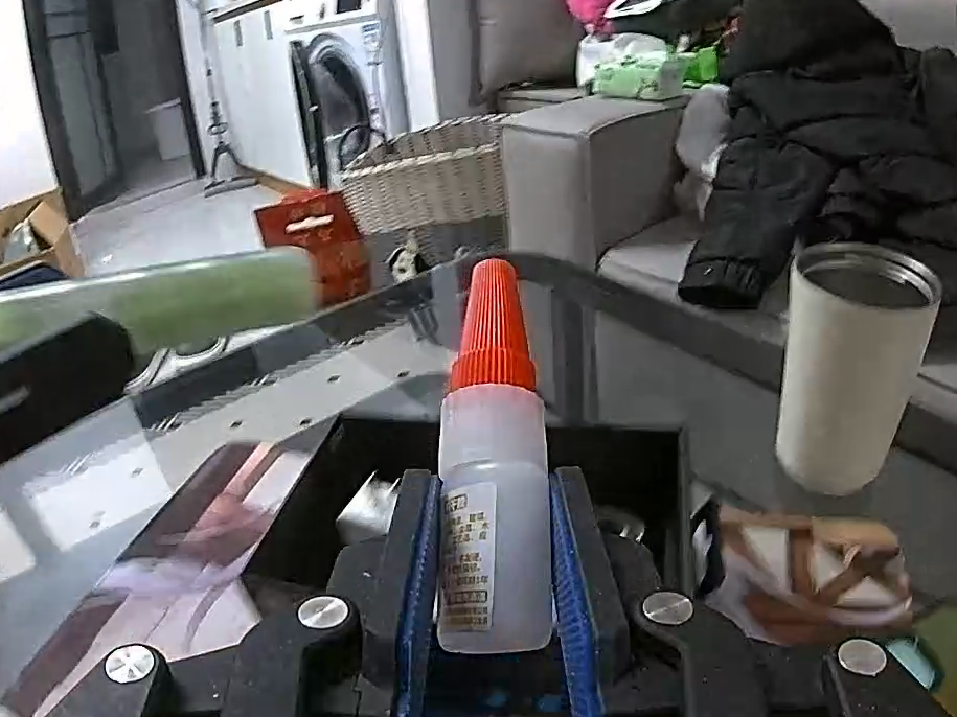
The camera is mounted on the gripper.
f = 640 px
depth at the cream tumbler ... 27.9 cm.
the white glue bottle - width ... 2.0 cm.
